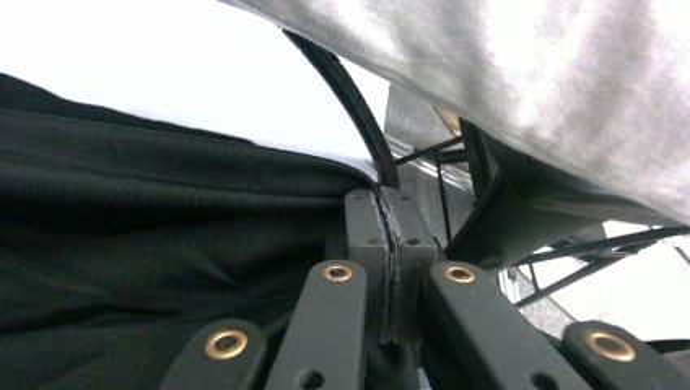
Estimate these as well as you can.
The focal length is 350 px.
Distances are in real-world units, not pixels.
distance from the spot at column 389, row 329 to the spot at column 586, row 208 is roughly 17.0 centimeters
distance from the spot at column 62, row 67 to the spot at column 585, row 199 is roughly 26.2 centimeters
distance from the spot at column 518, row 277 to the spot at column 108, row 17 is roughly 123.5 centimeters
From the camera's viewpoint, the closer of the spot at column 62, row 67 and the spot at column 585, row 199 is the spot at column 62, row 67.
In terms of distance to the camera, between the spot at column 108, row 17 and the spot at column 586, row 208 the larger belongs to the spot at column 586, row 208.
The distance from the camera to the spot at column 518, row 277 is 114.2 centimeters.
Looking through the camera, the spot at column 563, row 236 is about 28.5 centimeters away.
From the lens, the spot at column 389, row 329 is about 9.1 centimeters away.
